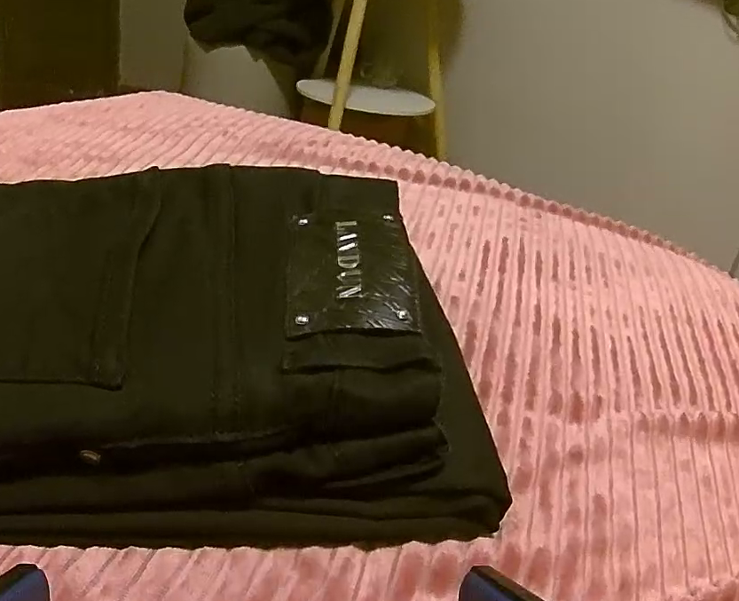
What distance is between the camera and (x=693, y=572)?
0.798 feet

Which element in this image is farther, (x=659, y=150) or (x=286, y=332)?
(x=659, y=150)

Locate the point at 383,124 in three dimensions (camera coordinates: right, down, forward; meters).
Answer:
(0.050, -0.494, 1.830)

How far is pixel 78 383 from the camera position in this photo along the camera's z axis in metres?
0.23

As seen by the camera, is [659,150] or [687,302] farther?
[659,150]

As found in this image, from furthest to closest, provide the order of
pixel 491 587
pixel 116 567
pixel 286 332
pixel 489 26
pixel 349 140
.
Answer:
pixel 489 26 > pixel 349 140 > pixel 286 332 > pixel 116 567 > pixel 491 587

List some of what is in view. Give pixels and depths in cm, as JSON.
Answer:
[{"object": "pink bedspread", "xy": [641, 438], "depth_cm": 31.4}, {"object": "pants", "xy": [101, 359], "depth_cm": 24.1}, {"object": "shiny leather label", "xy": [353, 270], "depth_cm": 29.2}]

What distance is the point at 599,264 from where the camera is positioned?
481 mm

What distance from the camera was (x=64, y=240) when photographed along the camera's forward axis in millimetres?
302

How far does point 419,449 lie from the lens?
242mm

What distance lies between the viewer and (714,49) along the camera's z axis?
4.896ft

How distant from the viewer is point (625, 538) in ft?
0.84

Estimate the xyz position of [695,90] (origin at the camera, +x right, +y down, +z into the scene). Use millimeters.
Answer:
(877, -581, 1561)

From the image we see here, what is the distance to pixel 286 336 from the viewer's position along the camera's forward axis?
0.27 metres

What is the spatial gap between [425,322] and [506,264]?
0.16 meters

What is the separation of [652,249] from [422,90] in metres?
1.47

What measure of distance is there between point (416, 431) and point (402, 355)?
0.094ft

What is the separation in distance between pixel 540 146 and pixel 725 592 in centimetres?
173.1
